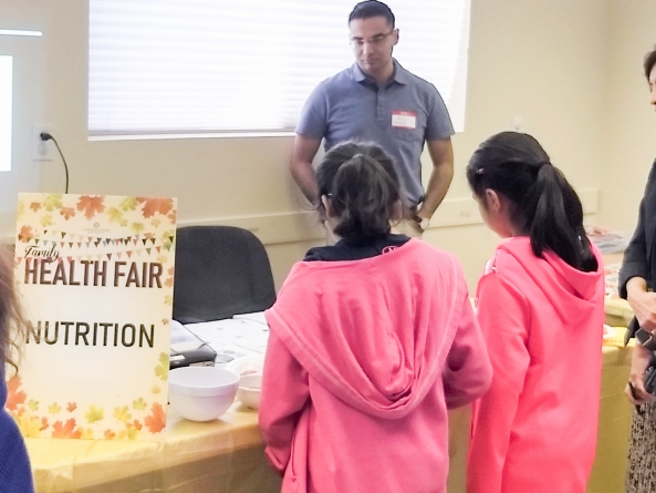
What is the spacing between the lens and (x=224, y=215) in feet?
12.4

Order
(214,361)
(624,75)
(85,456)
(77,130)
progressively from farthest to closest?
(624,75) → (77,130) → (214,361) → (85,456)

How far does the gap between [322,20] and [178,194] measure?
928 mm

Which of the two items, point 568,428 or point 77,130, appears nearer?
point 568,428

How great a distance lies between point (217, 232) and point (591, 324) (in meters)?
1.48

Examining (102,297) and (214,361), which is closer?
(102,297)

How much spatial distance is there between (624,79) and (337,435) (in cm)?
363

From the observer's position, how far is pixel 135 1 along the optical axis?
3.52 meters

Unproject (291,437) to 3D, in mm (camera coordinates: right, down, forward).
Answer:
(-67, 346, 1912)

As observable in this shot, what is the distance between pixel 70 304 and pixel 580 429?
111cm

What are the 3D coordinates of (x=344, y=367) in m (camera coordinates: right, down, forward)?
(0.03, 0.21, 1.82)

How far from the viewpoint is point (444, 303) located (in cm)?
193

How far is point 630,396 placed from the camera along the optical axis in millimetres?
2476

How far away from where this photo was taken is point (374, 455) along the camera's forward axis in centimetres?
186

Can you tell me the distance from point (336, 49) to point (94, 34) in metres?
1.05

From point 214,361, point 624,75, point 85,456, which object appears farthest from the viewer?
point 624,75

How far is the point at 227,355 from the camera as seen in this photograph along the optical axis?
233 centimetres

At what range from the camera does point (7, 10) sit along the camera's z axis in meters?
3.16

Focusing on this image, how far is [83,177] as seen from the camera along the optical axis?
11.2 ft

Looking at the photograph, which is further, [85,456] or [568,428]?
[568,428]

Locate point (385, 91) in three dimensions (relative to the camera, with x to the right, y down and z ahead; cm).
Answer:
(21, -57, 383)

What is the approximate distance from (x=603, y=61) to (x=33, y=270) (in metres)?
3.81

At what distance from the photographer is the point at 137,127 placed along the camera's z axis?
3.60 m
